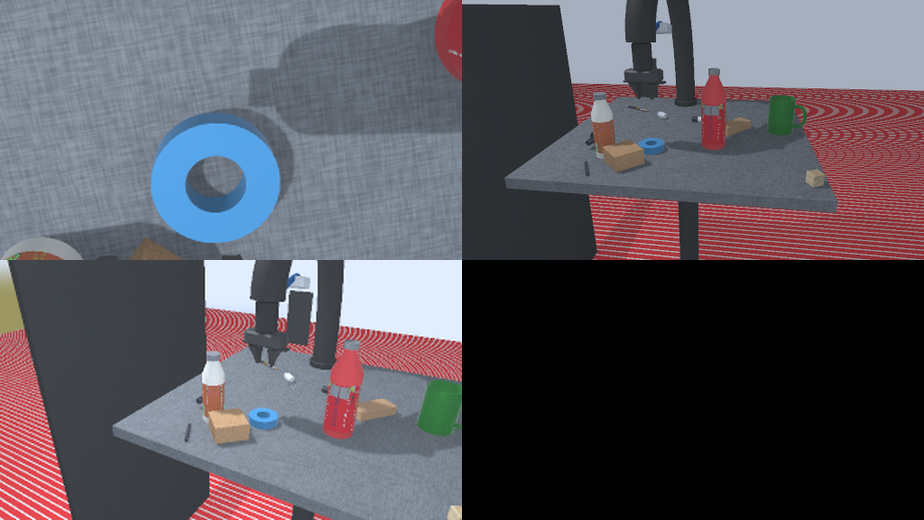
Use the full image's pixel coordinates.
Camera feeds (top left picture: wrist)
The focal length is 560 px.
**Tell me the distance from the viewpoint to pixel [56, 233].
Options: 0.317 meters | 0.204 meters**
0.317 meters

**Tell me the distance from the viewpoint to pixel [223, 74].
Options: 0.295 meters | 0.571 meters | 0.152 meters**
0.295 meters

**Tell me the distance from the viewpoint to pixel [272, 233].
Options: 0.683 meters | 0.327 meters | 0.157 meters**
0.327 meters

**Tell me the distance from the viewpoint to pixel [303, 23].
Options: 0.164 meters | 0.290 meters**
0.290 meters

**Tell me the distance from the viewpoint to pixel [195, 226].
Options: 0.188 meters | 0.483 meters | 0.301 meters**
0.301 meters

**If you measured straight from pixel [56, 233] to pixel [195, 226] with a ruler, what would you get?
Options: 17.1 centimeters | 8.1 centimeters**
8.1 centimeters

